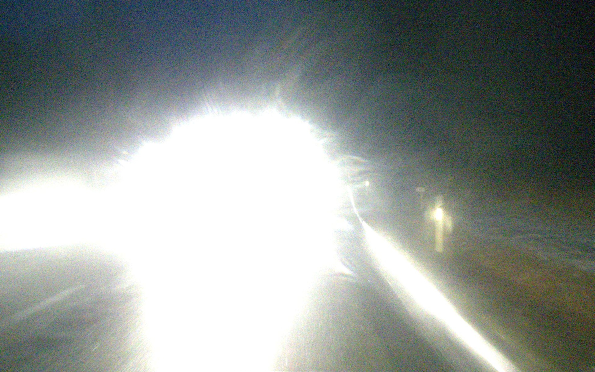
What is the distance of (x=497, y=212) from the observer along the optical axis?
91.7ft

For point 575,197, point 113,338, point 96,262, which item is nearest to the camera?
point 113,338

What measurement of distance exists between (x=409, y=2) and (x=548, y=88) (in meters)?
11.1

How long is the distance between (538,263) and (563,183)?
46.0 ft

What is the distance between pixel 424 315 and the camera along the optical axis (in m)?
11.1

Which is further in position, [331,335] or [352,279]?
[352,279]

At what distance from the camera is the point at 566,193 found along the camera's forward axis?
2465 centimetres

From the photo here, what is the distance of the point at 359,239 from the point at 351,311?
458 inches

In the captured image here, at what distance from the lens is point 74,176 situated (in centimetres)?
3072

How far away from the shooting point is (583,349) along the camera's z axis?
28.0ft

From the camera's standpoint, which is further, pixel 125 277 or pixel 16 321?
pixel 125 277

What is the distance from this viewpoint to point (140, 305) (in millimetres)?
11840

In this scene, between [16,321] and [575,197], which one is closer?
[16,321]

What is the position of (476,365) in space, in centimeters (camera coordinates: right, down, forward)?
(143, 144, 842)

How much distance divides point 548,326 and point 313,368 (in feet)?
9.07

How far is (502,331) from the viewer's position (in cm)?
915

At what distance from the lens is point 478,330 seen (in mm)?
9523

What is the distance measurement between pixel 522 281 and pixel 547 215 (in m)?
10.6

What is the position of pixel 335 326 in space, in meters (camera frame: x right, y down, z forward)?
(0.39, 1.39, 10.31)

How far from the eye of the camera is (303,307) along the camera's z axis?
1173 cm

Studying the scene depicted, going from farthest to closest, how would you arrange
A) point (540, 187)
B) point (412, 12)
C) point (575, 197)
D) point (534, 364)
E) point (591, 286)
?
1. point (412, 12)
2. point (540, 187)
3. point (575, 197)
4. point (591, 286)
5. point (534, 364)

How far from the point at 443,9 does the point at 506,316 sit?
2564 cm

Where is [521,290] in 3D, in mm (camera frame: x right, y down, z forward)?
(2693, 1278, 12683)
